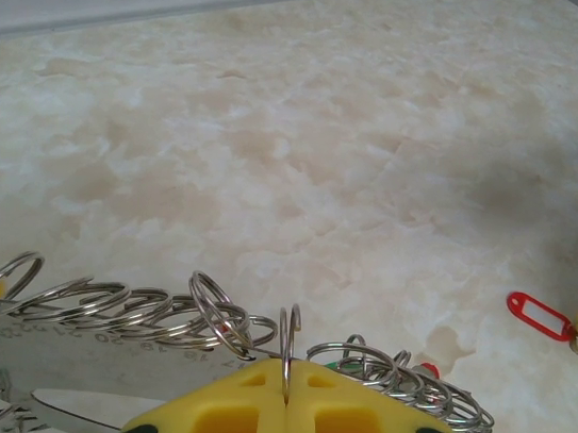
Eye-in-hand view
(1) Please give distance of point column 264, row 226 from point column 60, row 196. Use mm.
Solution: approximately 150 millimeters
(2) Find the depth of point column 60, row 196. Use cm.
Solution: approximately 30.0 centimeters
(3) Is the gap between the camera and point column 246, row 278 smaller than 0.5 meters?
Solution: yes
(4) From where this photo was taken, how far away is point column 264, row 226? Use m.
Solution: approximately 0.315 meters
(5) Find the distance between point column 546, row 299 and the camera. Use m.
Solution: approximately 0.318 meters
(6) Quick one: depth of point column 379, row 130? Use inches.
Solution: approximately 15.9 inches
